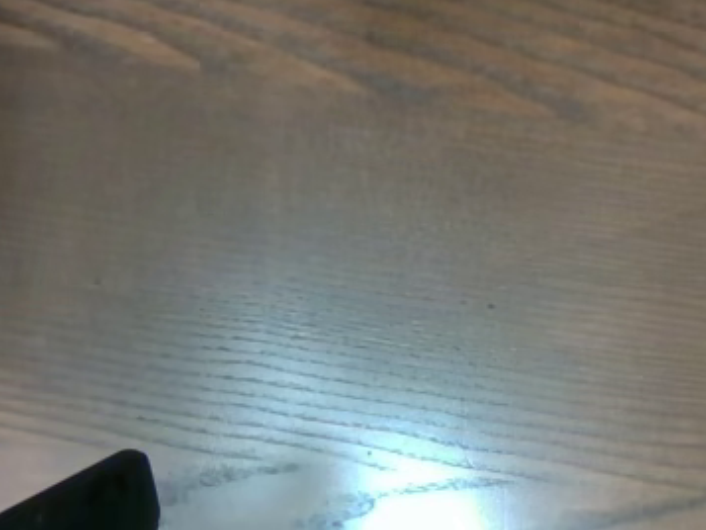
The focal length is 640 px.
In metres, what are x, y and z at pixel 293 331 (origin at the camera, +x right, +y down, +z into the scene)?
(-0.027, 0.031, 0.314)

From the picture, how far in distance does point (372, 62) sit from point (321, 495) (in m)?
0.21

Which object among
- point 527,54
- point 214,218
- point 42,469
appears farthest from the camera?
point 42,469

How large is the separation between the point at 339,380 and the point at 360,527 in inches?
3.05

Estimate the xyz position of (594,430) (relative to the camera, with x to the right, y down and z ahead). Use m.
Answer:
(0.122, 0.084, 0.312)

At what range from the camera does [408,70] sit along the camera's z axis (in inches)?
11.53

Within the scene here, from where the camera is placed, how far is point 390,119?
29.6 cm

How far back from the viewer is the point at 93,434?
328mm

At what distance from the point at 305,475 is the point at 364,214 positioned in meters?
0.13

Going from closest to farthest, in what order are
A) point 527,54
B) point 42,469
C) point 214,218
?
point 527,54
point 214,218
point 42,469

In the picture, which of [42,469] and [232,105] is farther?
[42,469]

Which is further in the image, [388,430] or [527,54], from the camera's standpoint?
[388,430]

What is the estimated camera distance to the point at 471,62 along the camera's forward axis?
0.952 feet

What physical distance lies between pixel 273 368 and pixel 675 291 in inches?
7.89

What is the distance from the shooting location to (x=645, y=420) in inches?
12.18

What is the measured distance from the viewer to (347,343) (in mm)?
313

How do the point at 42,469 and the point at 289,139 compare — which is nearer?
the point at 289,139

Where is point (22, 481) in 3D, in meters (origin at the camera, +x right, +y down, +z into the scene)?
(-0.155, 0.103, 0.333)

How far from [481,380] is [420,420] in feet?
0.12

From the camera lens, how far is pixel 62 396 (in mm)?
326

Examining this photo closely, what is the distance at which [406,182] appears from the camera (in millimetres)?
300

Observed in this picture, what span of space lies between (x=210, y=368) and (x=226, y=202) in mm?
79

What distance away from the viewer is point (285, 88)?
0.30 meters
